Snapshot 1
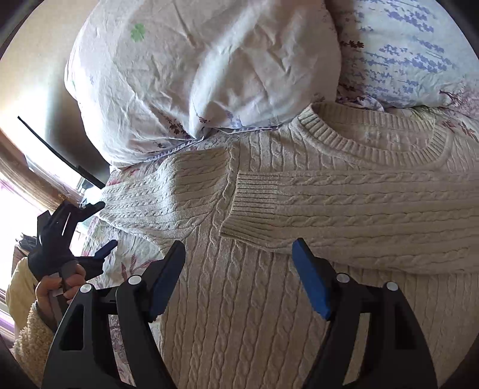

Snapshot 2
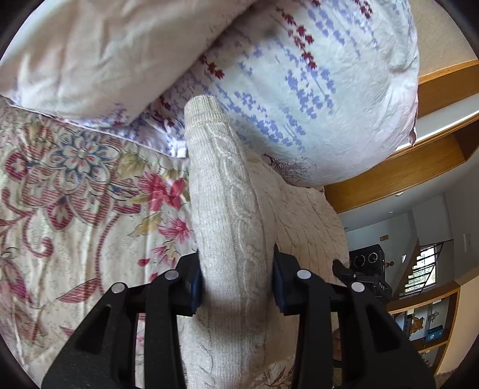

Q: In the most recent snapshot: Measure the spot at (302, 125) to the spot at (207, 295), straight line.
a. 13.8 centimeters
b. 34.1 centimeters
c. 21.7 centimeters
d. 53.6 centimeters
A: c
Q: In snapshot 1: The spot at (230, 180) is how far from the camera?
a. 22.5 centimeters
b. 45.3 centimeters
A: a
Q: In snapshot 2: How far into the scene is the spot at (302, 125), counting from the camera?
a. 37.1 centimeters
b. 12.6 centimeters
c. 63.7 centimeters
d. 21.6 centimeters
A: d
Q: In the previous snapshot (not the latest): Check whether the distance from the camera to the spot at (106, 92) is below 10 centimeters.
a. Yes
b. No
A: b
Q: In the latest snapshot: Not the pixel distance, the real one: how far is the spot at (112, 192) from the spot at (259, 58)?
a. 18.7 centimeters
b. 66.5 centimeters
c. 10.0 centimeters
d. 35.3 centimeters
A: a
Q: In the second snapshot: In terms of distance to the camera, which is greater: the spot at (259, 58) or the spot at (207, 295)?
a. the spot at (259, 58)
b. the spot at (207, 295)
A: a
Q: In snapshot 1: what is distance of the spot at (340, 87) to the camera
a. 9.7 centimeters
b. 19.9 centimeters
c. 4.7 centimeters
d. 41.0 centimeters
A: b
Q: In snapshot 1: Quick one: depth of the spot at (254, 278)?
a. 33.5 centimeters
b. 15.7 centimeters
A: b
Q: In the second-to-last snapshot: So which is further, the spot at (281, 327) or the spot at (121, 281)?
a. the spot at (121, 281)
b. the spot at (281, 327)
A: a
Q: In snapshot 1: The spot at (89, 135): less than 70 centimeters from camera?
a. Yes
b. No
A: a
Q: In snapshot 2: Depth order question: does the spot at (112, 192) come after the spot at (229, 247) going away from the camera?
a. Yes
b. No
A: a
